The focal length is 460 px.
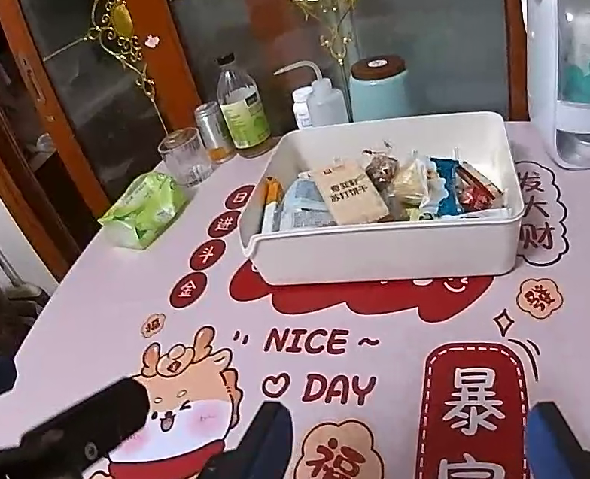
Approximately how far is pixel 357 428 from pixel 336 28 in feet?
2.098

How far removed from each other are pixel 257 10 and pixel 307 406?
666 millimetres

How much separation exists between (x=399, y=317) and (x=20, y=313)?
1.603m

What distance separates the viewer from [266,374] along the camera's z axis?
45.6cm

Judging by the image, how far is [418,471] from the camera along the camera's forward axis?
32.8cm

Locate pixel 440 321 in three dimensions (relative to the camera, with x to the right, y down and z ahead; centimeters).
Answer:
(14.4, 8.2, 43.7)

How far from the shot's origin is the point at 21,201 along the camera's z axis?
4.191 feet

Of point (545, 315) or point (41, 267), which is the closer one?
point (545, 315)

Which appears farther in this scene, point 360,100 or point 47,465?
point 360,100

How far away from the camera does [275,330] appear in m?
0.498

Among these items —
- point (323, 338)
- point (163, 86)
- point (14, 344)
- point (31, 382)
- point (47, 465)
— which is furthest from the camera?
point (14, 344)

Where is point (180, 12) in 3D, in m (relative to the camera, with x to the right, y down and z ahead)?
(-0.241, -0.432, 0.793)

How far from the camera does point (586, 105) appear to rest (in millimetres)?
478

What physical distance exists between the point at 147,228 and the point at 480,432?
0.571 meters

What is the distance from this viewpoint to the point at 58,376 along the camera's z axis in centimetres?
55.9

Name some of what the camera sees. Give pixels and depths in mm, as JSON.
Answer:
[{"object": "tan cracker pack", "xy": [348, 201], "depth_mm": 510}]

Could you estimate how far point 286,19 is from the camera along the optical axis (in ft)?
2.474

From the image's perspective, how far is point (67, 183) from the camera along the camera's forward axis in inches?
56.97
